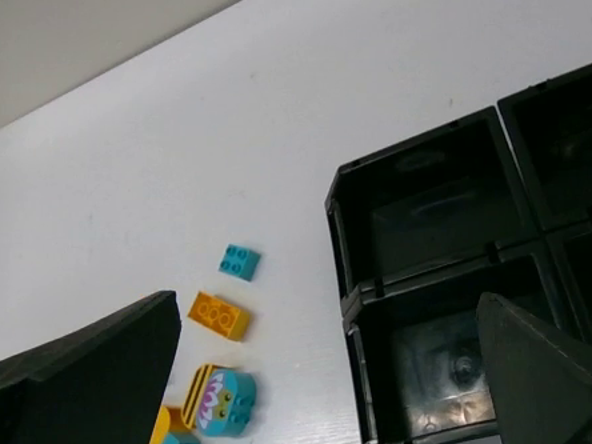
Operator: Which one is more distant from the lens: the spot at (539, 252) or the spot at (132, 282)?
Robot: the spot at (132, 282)
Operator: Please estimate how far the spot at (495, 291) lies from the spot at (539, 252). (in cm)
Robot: about 6.7 cm
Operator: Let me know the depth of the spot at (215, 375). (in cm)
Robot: about 50.4 cm
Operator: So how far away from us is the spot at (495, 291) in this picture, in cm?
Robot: about 39.9 cm
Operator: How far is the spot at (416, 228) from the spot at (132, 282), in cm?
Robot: about 36.0 cm
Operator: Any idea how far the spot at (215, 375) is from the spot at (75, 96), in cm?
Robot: about 58.3 cm
